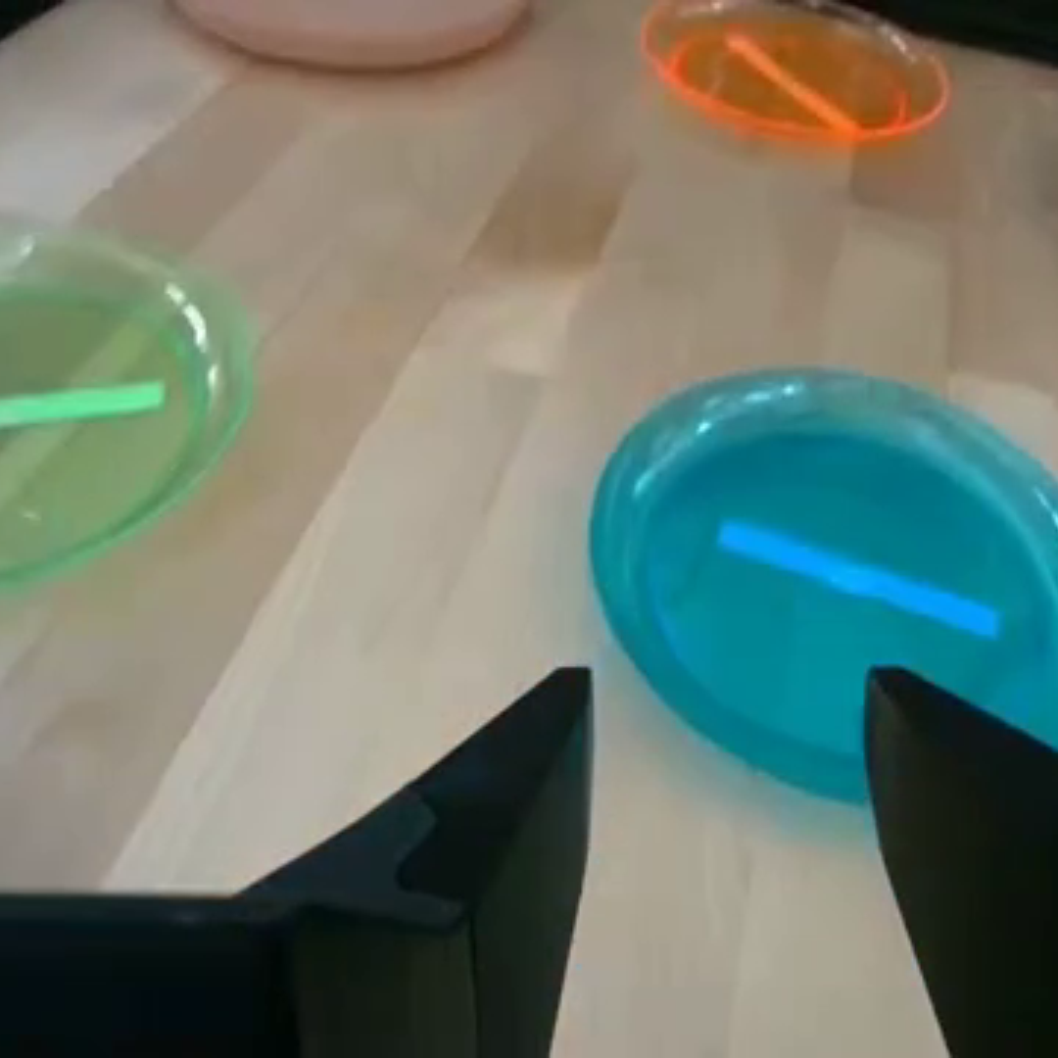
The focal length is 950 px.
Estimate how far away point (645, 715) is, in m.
0.267
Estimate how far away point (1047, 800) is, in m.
0.072
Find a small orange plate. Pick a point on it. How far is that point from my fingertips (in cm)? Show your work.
Where the fingertips would meet: pixel (726, 704), depth ≈ 11.0 cm
Small orange plate: pixel (794, 69), depth ≈ 50.3 cm
Ahead = object depth - fingertip depth = 50.3 - 11.0 = 39.3 cm
Right of the fingertips ≈ 7.3 cm
Down from the fingertips ≈ -26.8 cm
Straight-line distance = √(ahead² + right² + down²) = √(39.3² + 7.3² + (-26.8)²) = 48.1 cm
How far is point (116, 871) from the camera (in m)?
0.221
